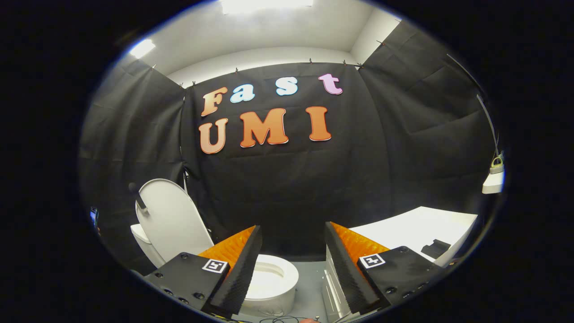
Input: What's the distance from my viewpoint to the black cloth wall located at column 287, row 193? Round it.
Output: 107 cm
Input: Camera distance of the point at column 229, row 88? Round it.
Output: 117 cm
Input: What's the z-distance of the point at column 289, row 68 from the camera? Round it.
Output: 113 cm
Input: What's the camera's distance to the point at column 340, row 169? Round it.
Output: 104 cm
